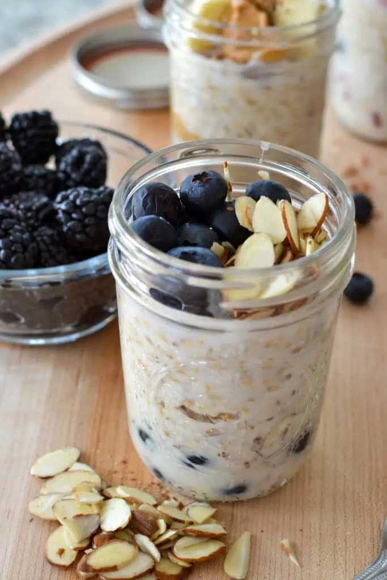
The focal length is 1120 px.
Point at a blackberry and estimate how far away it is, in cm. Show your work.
Location: (85, 217)
Edge pixels: (80, 187), (90, 250)
Apparent span = sqrt((90 - 80)^2 + (250 - 187)^2) = 64 px
Real span: about 2.5 cm
Depth = focal length * real span / apparent span = 1120 * 2.5 / 64 = 43.8 cm
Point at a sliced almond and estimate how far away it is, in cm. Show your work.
Location: (69, 482)
Edge pixels: (41, 488), (99, 477)
Apparent span = sqrt((99 - 41)^2 + (488 - 477)^2) = 59 px
Real span: about 2.1 cm
Depth = focal length * real span / apparent span = 1120 * 2.1 / 59 = 39.9 cm
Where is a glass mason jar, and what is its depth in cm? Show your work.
Location: (218, 345)
Edge pixels: (216, 499), (242, 142)
Apparent span = sqrt((242 - 216)^2 + (499 - 142)^2) = 358 px
Real span: about 11.9 cm
Depth = focal length * real span / apparent span = 1120 * 11.9 / 358 = 37.2 cm
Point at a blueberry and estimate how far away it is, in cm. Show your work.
Location: (181, 296)
Edge pixels: (151, 288), (207, 306)
Apparent span = sqrt((207 - 151)^2 + (306 - 288)^2) = 59 px
Real span: about 1.8 cm
Depth = focal length * real span / apparent span = 1120 * 1.8 / 59 = 34.2 cm
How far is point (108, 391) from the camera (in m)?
0.449
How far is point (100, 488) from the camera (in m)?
0.406
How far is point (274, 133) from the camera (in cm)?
51.8
